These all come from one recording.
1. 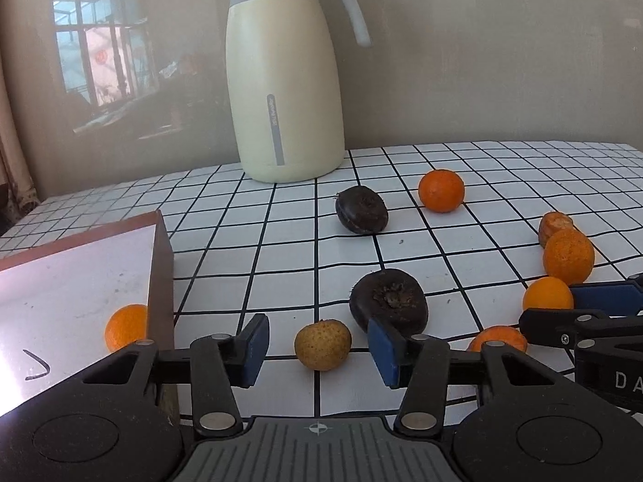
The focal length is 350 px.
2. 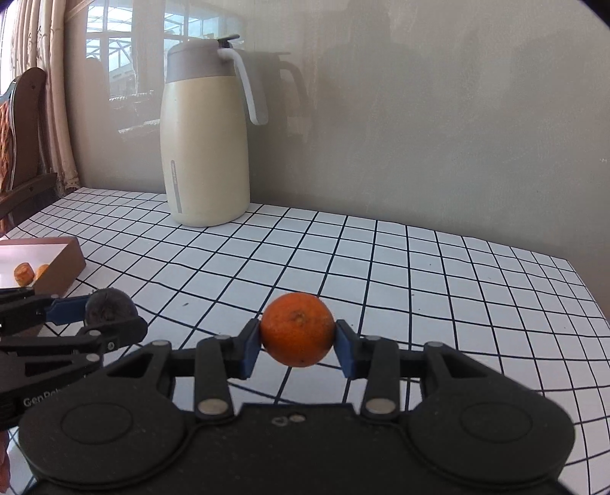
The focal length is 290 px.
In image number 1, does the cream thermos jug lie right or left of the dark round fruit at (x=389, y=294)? left
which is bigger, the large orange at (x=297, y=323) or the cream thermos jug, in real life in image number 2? the cream thermos jug
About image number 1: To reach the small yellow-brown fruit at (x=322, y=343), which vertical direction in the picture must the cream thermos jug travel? down
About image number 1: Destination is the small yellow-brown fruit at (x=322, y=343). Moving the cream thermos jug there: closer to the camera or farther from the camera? closer
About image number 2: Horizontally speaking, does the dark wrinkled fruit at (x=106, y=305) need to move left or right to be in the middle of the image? right
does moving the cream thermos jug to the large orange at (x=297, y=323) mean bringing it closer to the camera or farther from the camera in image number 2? closer
